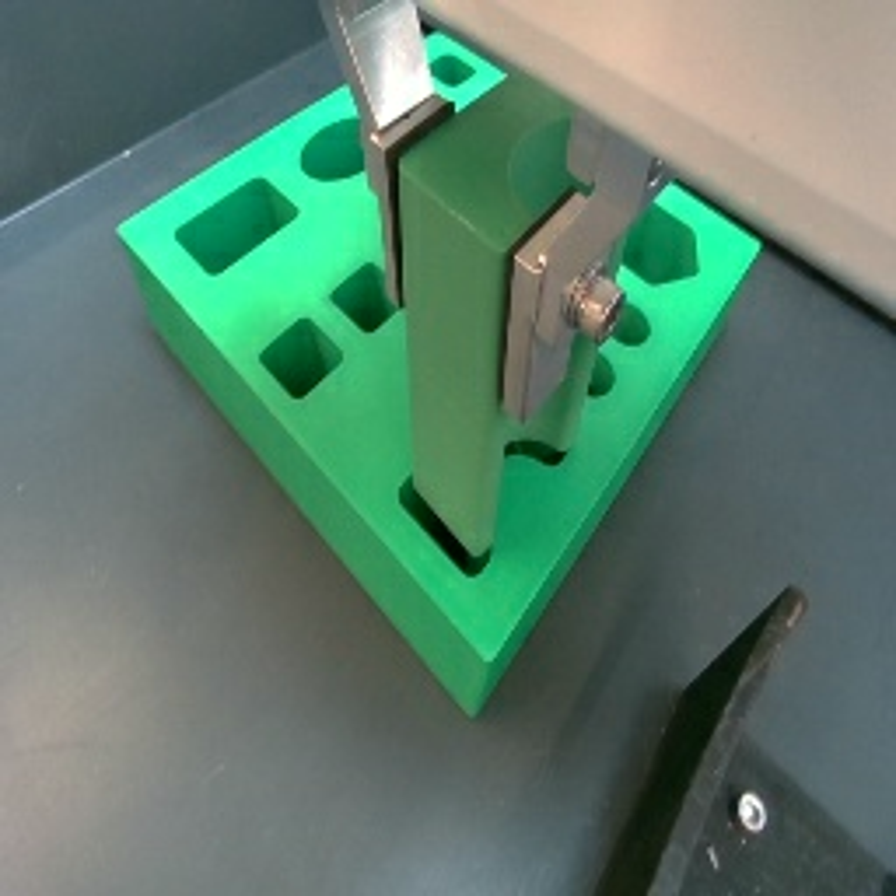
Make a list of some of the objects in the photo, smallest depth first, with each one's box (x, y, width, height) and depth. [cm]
black metal bracket: [598, 588, 298, 308], 19.5 cm
green board with holes: [119, 35, 641, 679], 24.7 cm

